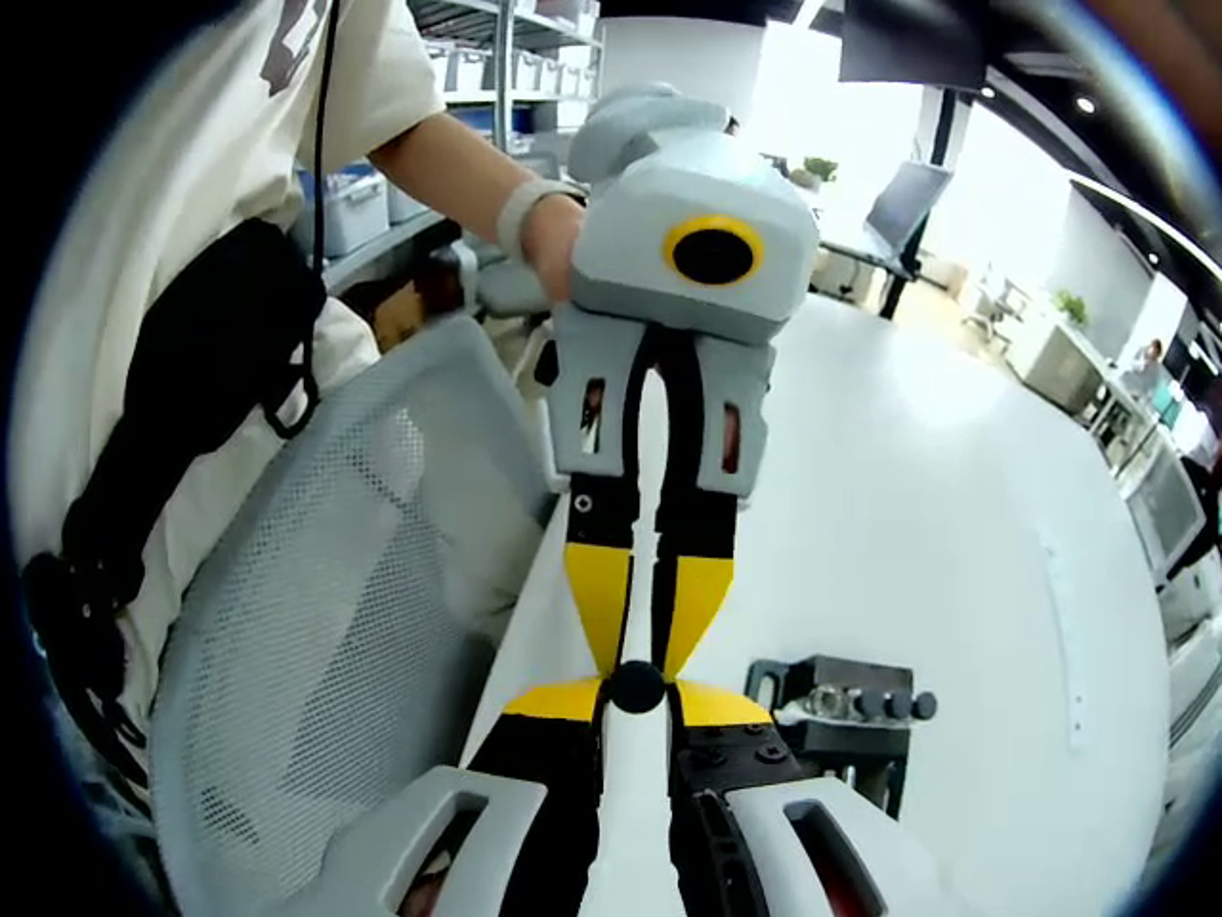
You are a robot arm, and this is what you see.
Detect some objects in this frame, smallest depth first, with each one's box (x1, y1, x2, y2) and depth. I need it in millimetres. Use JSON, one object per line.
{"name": "metal shelf rack", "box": [323, 210, 445, 294], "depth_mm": 830}
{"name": "green potted plant", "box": [790, 157, 838, 191], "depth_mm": 2160}

